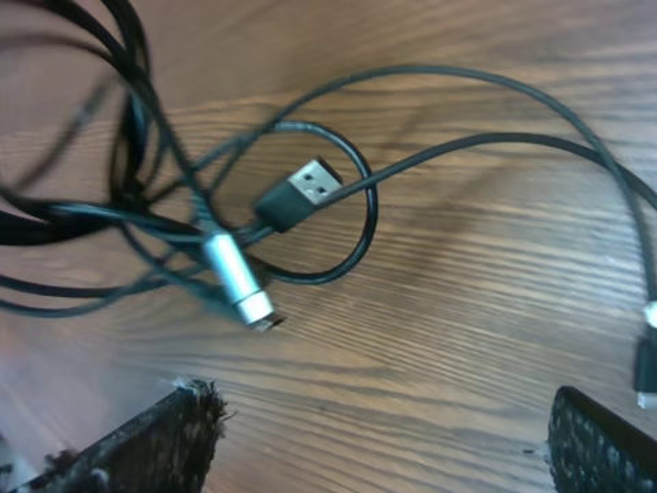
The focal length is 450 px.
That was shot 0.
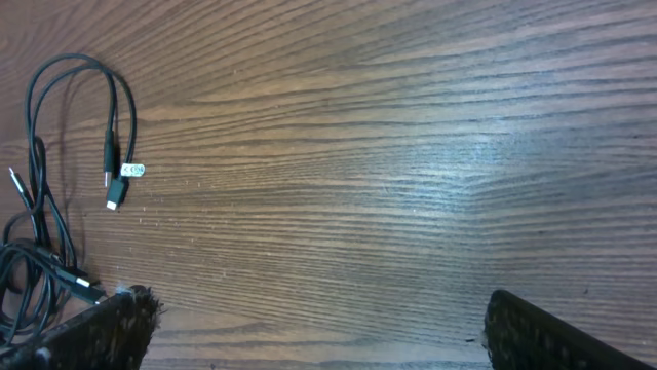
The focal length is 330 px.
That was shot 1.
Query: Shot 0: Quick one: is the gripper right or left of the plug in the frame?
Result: left
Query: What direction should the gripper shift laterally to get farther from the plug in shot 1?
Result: right
